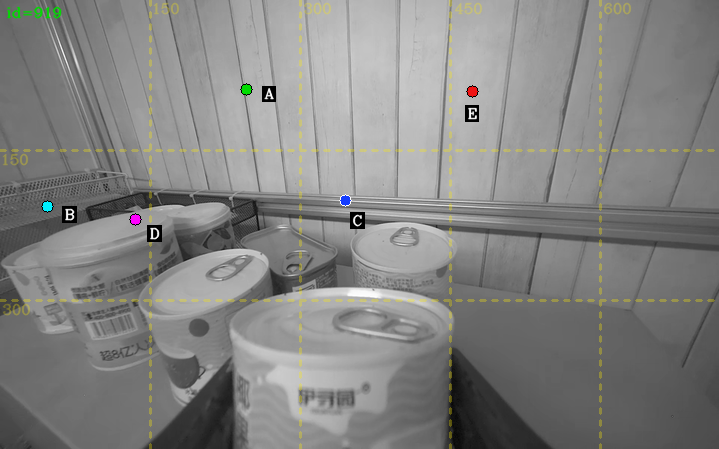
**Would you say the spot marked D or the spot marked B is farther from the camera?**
spot marked B

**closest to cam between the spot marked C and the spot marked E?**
spot marked E

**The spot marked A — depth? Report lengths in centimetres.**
46.3

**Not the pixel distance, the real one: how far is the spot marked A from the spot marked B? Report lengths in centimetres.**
42.8

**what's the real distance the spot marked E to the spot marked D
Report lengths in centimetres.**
40.3

